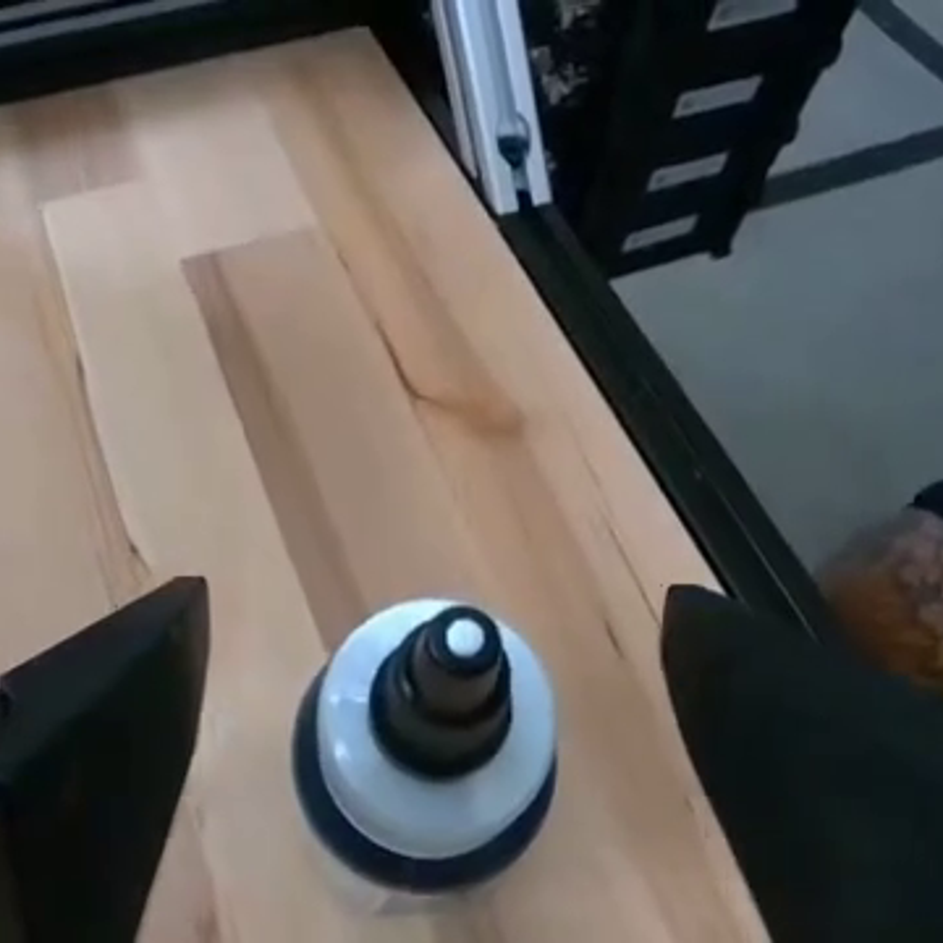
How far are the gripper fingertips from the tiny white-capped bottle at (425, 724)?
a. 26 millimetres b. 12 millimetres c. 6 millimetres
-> a
